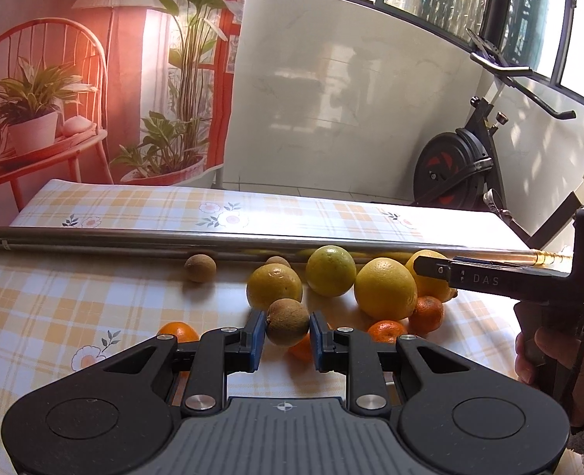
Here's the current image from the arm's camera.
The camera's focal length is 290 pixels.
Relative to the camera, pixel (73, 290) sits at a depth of 21.1 centimeters.
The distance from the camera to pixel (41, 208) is 29.1 centimeters.
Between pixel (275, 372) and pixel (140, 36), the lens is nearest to pixel (275, 372).
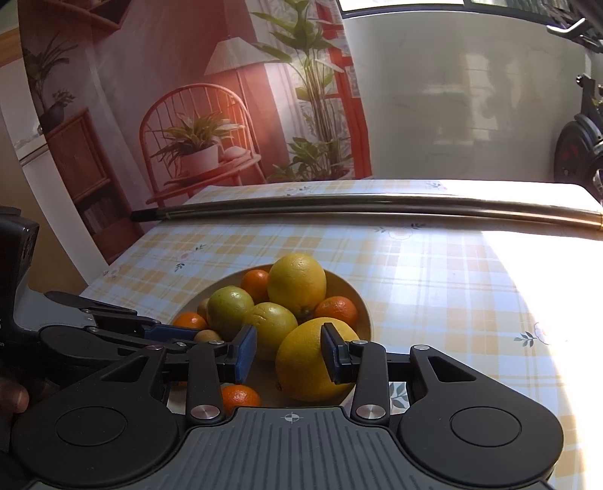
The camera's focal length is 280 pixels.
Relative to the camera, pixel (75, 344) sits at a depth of 11.8 centimeters.
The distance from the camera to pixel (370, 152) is 117.3 centimeters.
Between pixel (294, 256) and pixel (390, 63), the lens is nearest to pixel (294, 256).
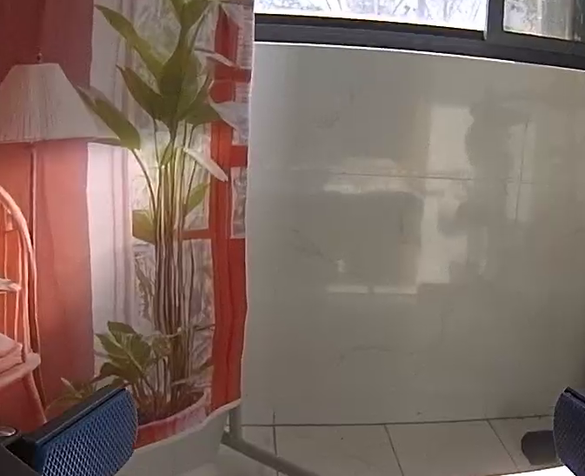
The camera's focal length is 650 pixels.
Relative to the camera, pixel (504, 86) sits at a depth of 151.0 centimeters.
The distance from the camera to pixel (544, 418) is 171.7 centimeters.
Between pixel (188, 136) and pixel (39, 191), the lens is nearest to pixel (39, 191).
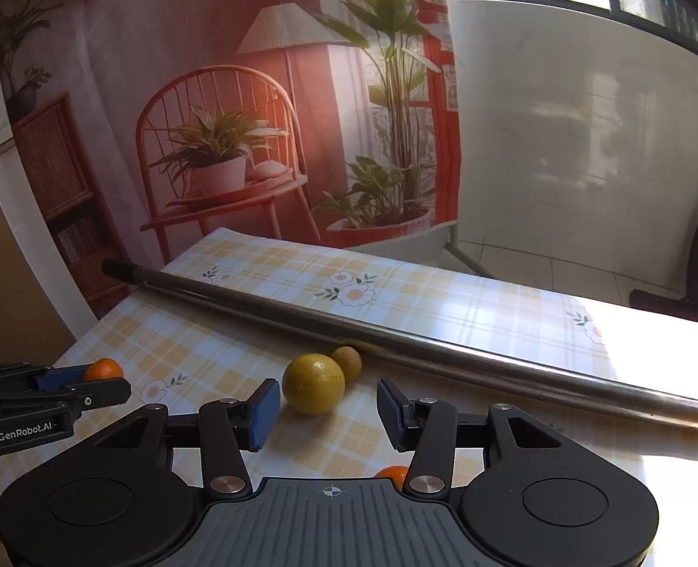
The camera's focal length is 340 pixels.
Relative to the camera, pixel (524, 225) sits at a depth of 118.1 centimeters.
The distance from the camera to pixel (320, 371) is 22.8 centimeters.
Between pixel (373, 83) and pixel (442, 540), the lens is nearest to pixel (442, 540).
